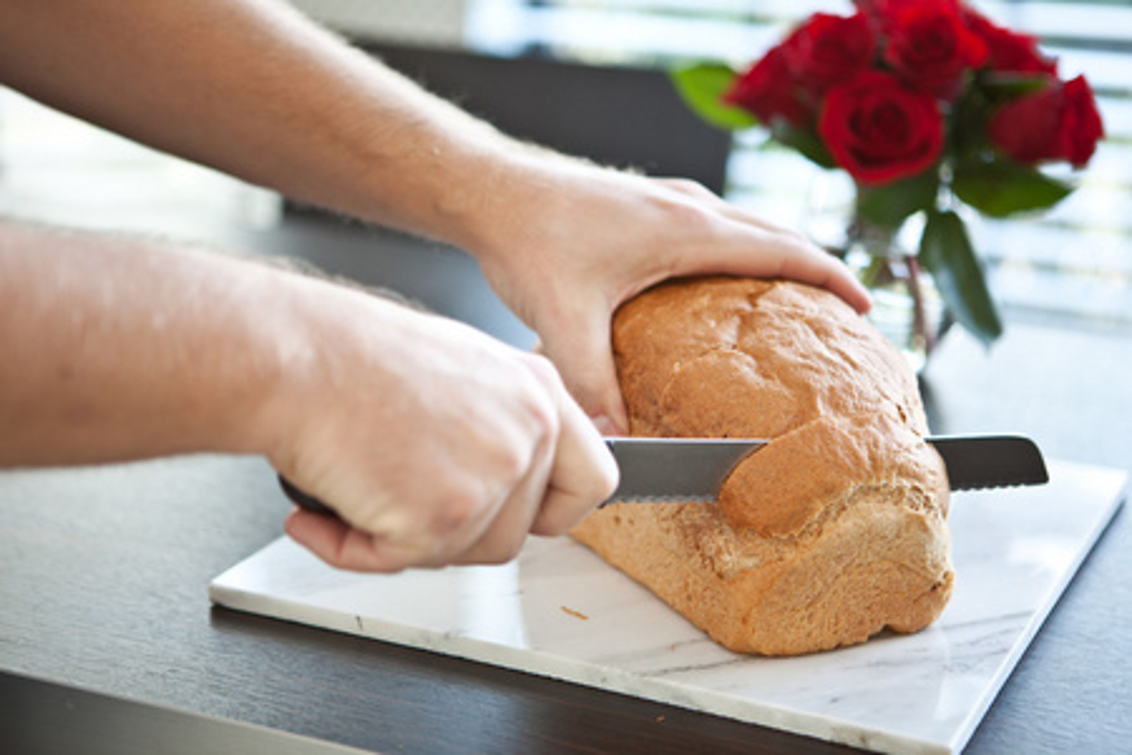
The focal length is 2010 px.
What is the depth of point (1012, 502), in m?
0.957
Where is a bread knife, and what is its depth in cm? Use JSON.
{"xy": [725, 451], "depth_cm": 78.6}
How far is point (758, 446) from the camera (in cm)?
79.2
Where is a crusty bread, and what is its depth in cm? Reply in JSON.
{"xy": [801, 489], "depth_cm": 78.6}
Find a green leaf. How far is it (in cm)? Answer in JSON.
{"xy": [959, 275], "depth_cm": 113.4}
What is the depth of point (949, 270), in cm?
112.9
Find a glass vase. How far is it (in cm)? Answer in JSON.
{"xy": [879, 268], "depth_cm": 115.5}
